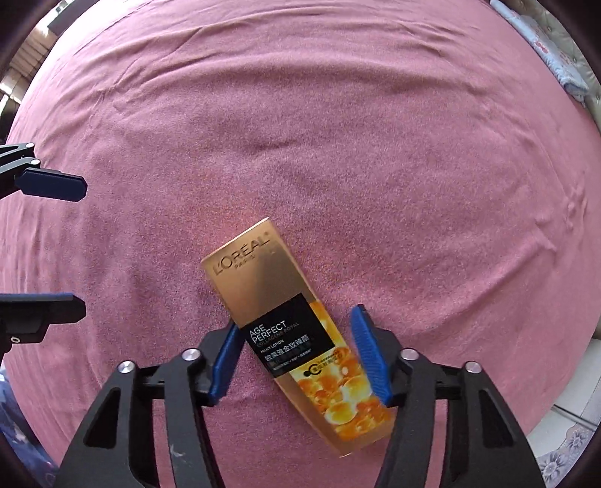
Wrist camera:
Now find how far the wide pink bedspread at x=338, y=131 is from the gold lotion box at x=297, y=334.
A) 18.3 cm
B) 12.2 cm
B

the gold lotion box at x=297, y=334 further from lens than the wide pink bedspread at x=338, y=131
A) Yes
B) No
B

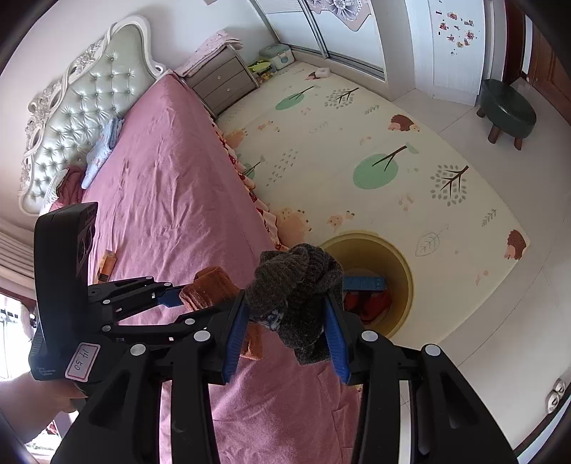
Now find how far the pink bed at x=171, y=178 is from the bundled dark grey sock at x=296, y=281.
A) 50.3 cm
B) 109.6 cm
A

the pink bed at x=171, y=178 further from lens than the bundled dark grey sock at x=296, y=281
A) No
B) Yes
B

